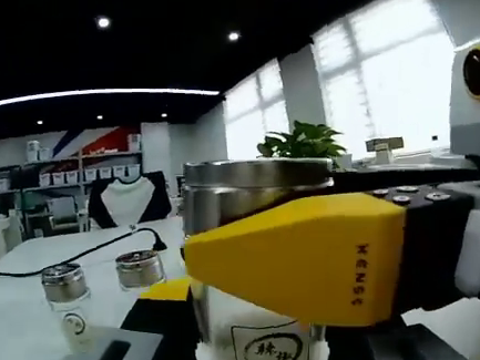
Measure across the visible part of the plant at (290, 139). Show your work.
Physical size: about 31.4 cm
Opposite edges: (264, 139), (336, 139)
Size in the image = 336 - 264 = 72 px
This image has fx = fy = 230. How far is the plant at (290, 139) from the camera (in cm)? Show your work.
Depth = focal length * physical size / size in the image = 230 * 31.4 / 72 = 100.3 cm
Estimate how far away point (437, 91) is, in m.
1.671
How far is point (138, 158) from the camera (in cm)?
465.2
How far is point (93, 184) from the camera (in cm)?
103.4
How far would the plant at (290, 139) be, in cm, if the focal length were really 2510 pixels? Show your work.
Depth = focal length * physical size / size in the image = 2510 * 31.4 / 72 = 1094.6 cm
